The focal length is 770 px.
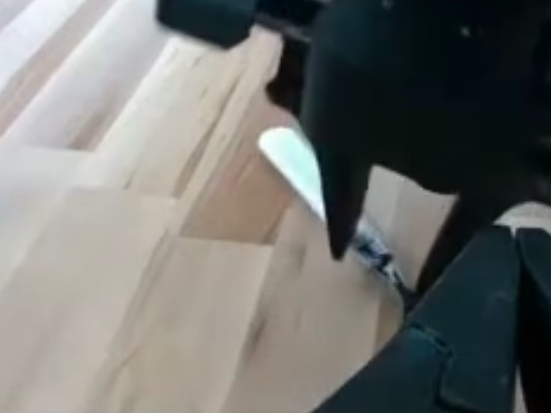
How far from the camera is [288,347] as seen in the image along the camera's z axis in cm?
27.4

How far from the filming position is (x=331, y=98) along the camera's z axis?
0.182 m

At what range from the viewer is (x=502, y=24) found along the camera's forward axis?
0.174m

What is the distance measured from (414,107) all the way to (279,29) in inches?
3.36

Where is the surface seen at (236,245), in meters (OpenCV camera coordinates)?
(-0.013, 0.015, 0.312)

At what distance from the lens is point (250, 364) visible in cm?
27.1

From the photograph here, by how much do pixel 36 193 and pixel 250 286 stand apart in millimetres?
104

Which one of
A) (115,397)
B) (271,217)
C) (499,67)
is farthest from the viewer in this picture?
(271,217)

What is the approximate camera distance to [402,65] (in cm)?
17.2

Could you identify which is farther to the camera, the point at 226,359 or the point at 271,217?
the point at 271,217

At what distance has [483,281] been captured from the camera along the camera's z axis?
0.083 metres

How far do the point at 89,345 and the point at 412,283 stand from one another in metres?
0.113

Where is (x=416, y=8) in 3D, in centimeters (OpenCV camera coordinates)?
(3.3, -4.6, 17.5)

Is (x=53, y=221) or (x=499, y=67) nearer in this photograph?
(x=499, y=67)

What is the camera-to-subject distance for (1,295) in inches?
11.93

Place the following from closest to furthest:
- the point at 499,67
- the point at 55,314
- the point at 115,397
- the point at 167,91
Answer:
1. the point at 499,67
2. the point at 115,397
3. the point at 55,314
4. the point at 167,91

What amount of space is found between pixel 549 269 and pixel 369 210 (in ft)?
0.777

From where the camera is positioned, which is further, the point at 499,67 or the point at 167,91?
the point at 167,91

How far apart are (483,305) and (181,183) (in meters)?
0.272

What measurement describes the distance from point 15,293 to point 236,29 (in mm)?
131

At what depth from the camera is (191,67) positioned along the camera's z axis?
408 mm

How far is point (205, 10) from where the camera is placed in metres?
0.239

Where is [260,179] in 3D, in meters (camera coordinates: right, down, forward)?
(-0.005, -0.012, 0.342)
